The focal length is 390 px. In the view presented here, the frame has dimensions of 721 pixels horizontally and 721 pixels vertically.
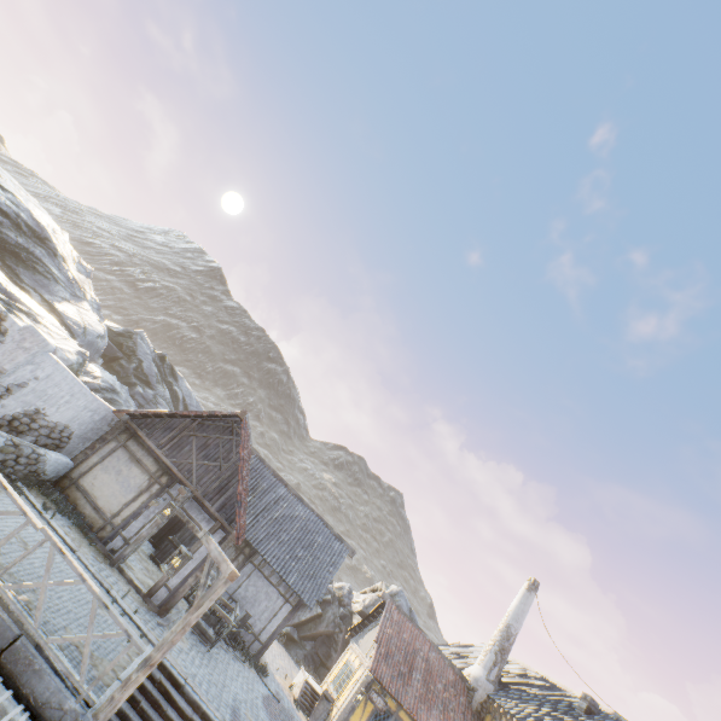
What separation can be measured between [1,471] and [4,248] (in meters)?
15.0

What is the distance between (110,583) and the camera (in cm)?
1103

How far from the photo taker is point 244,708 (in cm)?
1208

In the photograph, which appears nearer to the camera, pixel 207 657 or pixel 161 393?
pixel 207 657

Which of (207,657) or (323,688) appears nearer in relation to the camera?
(207,657)

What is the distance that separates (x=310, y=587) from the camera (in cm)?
1753

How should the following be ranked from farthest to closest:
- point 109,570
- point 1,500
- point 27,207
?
point 27,207 > point 109,570 > point 1,500

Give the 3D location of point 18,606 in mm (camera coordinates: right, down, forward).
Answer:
(-6038, 4345, 6805)

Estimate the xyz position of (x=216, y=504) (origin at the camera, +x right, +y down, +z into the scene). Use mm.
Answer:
(-4942, 4919, 13242)

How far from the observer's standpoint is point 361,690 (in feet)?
52.7

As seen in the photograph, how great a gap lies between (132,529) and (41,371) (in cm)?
590

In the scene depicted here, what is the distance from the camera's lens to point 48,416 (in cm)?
1135

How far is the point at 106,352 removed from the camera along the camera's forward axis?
28629 mm

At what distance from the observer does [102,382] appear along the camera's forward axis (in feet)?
74.9

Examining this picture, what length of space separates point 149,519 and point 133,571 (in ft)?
6.57

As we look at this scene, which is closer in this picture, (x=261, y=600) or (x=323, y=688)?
(x=261, y=600)

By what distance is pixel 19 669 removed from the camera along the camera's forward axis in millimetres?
6479

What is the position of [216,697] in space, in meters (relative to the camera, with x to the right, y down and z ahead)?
(-4.09, 9.54, 11.07)

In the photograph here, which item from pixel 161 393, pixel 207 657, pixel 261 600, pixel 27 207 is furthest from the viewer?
pixel 161 393

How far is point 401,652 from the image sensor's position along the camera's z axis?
1891 centimetres

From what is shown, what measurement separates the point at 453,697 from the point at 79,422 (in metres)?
20.8

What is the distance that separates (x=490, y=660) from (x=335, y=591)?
37.3 feet

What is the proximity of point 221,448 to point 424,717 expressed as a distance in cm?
1515
